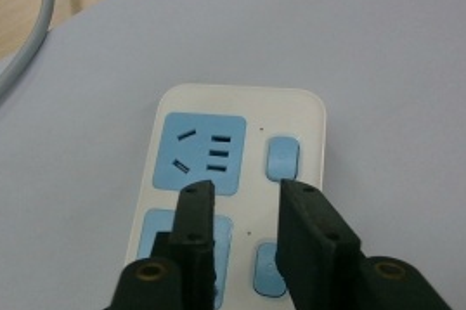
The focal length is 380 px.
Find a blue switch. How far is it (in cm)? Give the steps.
Location: (284, 148)
Opposite edges: (267, 159), (297, 159)
Size in the image = 297 - 267 = 30 px
True size ≈ 1.1 cm
Distance = focal length × true size / size in the image = 380 × 1.1 / 30 = 13.9 cm
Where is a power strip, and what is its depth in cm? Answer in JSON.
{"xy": [238, 135], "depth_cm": 14.9}
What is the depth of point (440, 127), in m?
0.170
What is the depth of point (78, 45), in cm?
21.4
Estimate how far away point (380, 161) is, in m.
0.169
